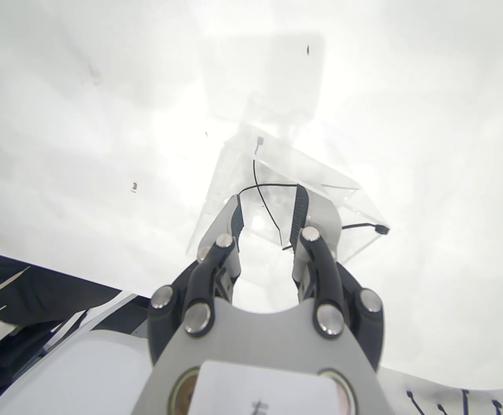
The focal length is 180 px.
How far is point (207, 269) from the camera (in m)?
0.072
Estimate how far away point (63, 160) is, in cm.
15.1
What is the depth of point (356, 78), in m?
0.095
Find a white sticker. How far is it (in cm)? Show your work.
Pixel: (226, 388)
Edges: (195, 387), (336, 387)
Size in the image = 336 - 195 = 141 px
Physical size ≈ 3.7 cm
Depth = focal length × physical size / size in the image = 180 × 3.7 / 141 = 4.7 cm
